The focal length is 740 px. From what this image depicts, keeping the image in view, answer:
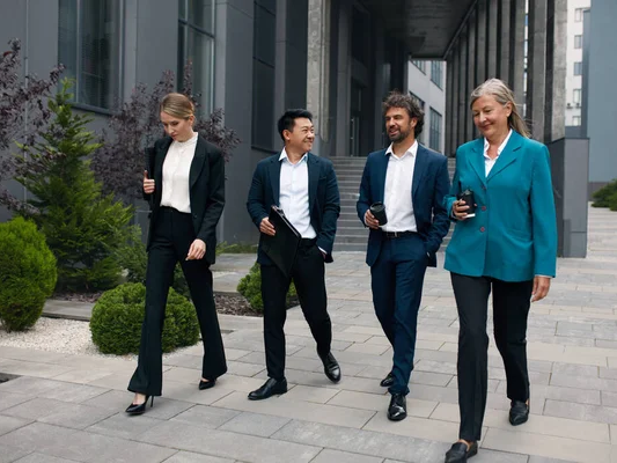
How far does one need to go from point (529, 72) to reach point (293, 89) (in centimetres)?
678

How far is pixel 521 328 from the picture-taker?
4.29m

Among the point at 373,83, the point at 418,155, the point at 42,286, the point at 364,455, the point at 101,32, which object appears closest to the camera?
the point at 364,455

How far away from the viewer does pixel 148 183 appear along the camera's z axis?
4830mm

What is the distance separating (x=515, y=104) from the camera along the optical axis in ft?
13.6

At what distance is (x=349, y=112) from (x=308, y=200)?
2734 centimetres

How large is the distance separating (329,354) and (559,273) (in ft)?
29.2

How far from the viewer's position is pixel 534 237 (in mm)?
4032

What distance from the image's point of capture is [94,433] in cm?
426

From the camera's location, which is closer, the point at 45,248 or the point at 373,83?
the point at 45,248

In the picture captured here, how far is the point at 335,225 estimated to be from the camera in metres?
5.21

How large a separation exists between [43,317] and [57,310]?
0.82 feet

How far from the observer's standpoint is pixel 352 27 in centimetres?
3246

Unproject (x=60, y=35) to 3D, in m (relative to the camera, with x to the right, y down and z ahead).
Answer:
(-4.04, -3.20, 12.11)

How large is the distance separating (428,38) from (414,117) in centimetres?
3795

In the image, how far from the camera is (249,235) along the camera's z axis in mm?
19540

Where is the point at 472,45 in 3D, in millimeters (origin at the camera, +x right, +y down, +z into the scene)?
(7903, -8932, 35614)

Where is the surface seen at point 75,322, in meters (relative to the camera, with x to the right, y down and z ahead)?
(-2.47, 0.96, 7.88)

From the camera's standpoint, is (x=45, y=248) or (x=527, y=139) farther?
(x=45, y=248)

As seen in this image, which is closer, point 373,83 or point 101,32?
point 101,32

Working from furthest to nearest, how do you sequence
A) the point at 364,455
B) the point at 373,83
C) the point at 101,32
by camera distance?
1. the point at 373,83
2. the point at 101,32
3. the point at 364,455

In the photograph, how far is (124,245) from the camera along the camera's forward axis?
9.03 meters

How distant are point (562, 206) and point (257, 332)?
10402mm
